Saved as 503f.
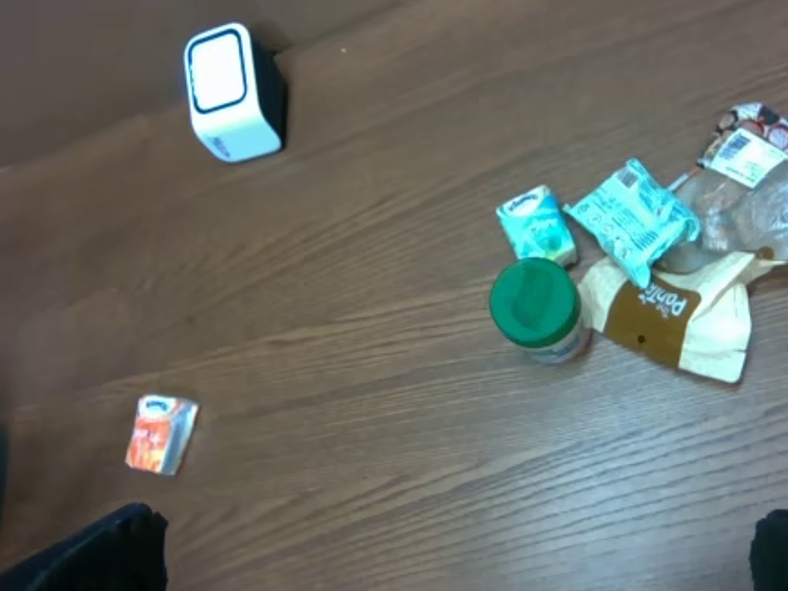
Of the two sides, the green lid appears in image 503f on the right.
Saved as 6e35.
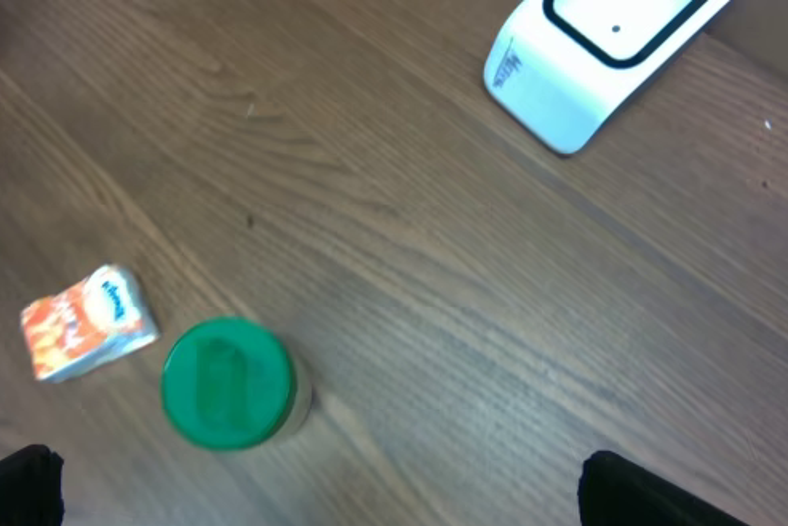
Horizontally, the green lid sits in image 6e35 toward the left.
